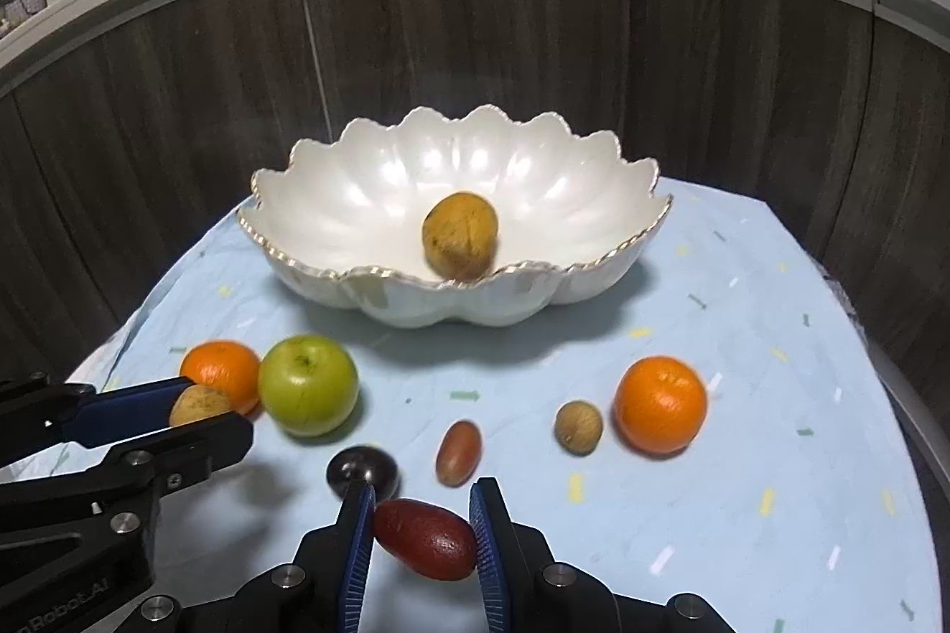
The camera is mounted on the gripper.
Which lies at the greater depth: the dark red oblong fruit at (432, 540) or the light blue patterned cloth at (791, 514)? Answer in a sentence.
In this photo, of the dark red oblong fruit at (432, 540) and the light blue patterned cloth at (791, 514), the more distant one is the light blue patterned cloth.

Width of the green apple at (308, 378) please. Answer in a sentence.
The span of the green apple at (308, 378) from edge to edge is 4.5 cm.

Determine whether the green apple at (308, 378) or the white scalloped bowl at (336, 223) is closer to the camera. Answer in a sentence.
Comparing the green apple at (308, 378) with the white scalloped bowl at (336, 223), the nearer to the camera is the green apple.

